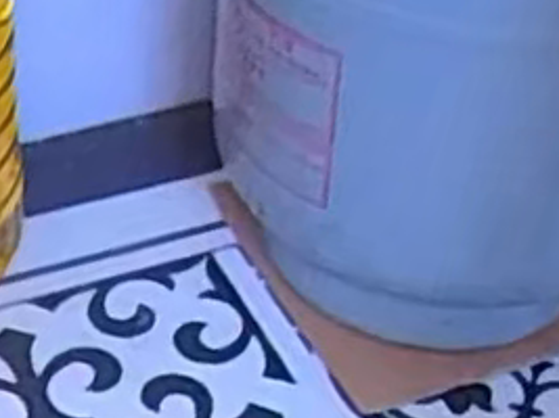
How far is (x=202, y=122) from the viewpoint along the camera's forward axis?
97.6 centimetres

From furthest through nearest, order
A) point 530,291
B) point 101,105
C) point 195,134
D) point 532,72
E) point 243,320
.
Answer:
point 101,105 → point 195,134 → point 243,320 → point 530,291 → point 532,72

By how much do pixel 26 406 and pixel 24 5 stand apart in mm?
377

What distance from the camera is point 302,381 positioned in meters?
0.82

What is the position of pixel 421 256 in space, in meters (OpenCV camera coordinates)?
(0.081, 0.026, 0.750)

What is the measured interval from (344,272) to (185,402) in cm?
12.8

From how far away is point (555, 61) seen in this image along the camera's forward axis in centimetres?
65.8

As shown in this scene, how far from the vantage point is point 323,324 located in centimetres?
84.5

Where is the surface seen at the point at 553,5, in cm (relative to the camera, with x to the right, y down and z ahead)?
(13.3, -10.0, 63.4)

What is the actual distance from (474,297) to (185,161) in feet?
0.88

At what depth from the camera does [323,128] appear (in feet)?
2.32

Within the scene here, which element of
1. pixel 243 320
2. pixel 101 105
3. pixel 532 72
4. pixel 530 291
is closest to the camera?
pixel 532 72

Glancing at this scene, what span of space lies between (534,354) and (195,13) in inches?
15.36

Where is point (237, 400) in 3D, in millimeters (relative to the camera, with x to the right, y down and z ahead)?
(-27, 118, 805)

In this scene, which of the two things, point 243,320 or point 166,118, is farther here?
point 166,118

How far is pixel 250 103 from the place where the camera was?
77.1 cm

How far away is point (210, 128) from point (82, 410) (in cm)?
26.3

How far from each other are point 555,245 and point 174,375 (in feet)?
0.82

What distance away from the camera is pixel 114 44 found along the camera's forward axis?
1057 mm

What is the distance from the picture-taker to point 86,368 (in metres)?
0.81

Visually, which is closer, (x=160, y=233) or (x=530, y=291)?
(x=530, y=291)

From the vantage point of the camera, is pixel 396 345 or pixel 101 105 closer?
pixel 396 345

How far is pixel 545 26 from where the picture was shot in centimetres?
64.2
